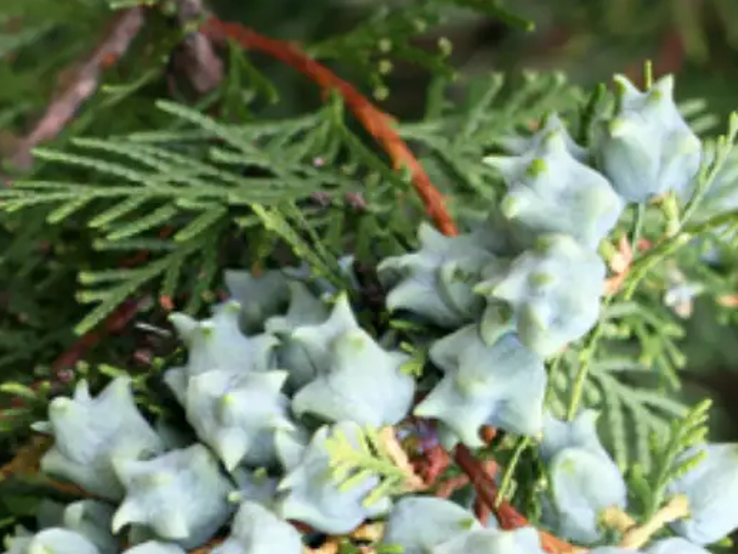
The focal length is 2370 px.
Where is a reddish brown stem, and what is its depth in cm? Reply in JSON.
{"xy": [353, 106], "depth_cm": 34.7}
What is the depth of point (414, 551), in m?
0.29
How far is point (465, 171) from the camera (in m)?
0.35
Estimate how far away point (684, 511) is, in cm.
30.3
